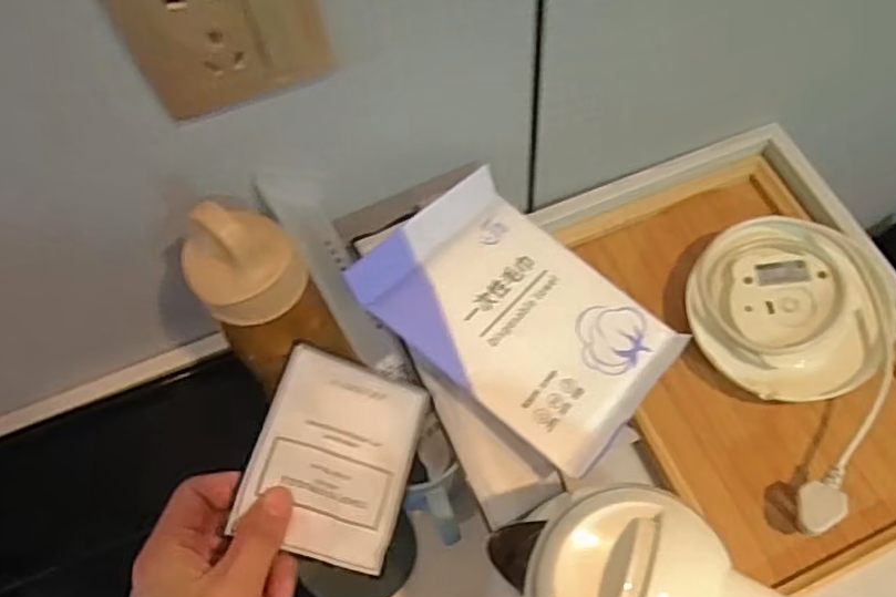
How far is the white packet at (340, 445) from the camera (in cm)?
34.2
